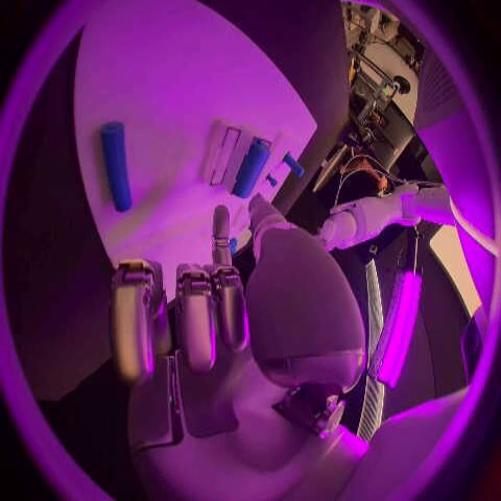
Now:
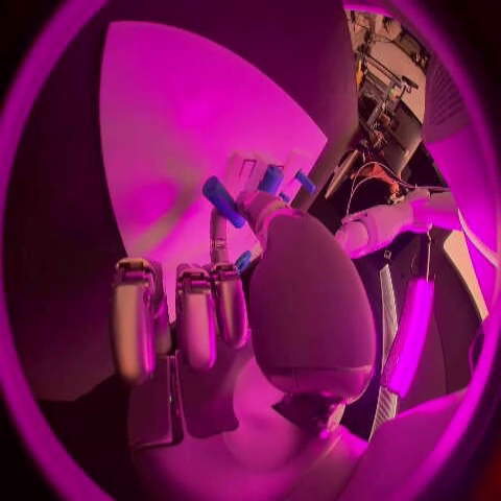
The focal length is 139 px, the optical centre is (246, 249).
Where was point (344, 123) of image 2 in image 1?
[336, 113]
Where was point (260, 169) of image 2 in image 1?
[245, 141]
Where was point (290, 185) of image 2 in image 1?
[279, 168]
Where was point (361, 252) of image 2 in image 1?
[349, 242]
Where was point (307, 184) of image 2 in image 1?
[296, 168]
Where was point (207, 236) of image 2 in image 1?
[189, 214]
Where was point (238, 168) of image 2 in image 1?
[221, 137]
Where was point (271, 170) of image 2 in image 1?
[257, 144]
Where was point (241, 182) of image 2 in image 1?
[225, 153]
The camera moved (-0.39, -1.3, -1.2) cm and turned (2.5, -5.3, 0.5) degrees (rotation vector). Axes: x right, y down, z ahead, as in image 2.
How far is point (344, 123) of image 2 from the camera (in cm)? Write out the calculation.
In image 1: (336, 113)
Lens distortion: too large to triangulate
Depth ≈ 27.4 cm
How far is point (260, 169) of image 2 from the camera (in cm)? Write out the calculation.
In image 1: (245, 141)
Lens distortion: too large to triangulate
Depth ≈ 14.6 cm
